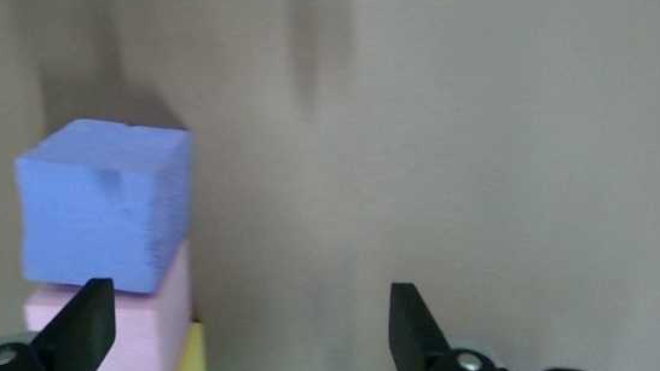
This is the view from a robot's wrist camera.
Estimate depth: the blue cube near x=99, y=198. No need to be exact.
Approx. 20 centimeters.
